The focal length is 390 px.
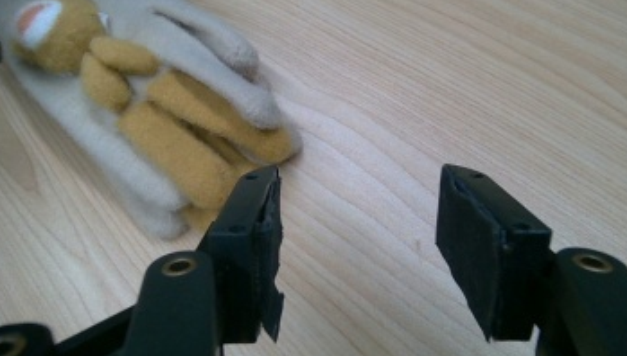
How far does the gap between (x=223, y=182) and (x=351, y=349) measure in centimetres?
8.2

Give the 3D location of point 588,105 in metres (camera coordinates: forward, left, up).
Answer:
(0.189, -0.138, 0.036)

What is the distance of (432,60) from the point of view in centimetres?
21.1

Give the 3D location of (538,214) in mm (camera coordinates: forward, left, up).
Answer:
(166, -98, -16)

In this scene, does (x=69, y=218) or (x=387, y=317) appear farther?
(x=69, y=218)

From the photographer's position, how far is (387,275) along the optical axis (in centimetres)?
16.0

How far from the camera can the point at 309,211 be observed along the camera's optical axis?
0.578 feet

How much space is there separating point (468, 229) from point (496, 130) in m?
0.124

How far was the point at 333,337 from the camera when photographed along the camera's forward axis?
15.1cm

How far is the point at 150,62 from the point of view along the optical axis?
0.174m

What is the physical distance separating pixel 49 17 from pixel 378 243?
0.173 metres

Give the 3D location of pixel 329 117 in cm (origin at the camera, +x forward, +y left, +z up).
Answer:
(20.0, -0.8, 3.1)

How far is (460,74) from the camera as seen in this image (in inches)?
8.07

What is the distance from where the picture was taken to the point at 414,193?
0.176m

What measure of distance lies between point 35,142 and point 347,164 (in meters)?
0.165

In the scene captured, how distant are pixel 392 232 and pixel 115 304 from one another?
11.9 cm

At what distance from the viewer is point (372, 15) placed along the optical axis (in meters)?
0.232

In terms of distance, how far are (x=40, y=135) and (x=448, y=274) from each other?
0.710 feet

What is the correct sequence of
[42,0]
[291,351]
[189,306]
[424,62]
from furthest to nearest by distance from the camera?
[424,62], [42,0], [291,351], [189,306]

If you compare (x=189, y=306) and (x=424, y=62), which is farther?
(x=424, y=62)

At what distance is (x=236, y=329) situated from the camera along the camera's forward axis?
0.075 metres

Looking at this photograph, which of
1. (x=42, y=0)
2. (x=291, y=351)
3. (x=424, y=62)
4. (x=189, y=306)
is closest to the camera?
(x=189, y=306)
